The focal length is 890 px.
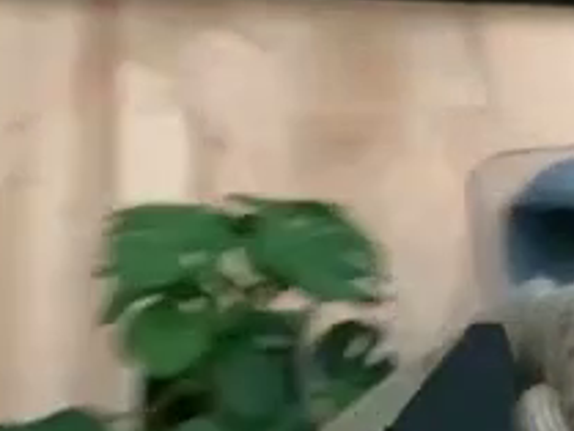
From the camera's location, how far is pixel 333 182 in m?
0.517

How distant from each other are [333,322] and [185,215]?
6.9 centimetres

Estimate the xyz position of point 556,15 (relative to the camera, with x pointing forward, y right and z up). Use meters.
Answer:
(0.661, 0.209, 0.156)

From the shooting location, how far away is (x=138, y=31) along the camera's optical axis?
23.36 inches

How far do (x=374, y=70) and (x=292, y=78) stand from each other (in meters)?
0.058

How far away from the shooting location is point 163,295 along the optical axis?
0.302 m

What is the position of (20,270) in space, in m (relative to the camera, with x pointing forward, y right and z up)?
(0.455, -0.125, -0.026)

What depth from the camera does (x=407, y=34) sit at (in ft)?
2.046

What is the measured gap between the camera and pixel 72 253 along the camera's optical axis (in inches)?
18.28

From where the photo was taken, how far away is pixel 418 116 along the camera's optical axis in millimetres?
565

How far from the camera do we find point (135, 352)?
0.964 ft

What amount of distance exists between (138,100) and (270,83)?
0.081 metres

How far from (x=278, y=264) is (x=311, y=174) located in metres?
0.220

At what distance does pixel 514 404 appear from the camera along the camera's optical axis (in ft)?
0.259

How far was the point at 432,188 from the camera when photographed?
1.708 feet

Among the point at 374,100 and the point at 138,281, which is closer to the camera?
the point at 138,281

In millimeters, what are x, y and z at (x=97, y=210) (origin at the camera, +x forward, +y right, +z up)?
(486, -96, 3)

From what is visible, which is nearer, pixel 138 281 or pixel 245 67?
pixel 138 281

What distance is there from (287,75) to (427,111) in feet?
0.305

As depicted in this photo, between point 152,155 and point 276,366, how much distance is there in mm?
243
